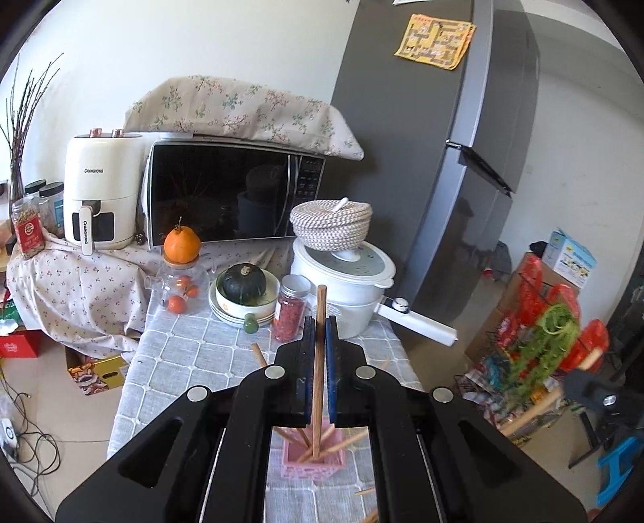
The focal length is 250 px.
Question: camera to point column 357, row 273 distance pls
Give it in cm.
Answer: 50.0 centimeters

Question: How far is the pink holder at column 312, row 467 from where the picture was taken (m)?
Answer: 0.219 meters

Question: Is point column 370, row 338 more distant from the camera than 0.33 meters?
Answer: yes

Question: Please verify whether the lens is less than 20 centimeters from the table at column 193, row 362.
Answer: no

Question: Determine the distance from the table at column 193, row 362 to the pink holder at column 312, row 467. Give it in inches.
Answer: 11.8 inches

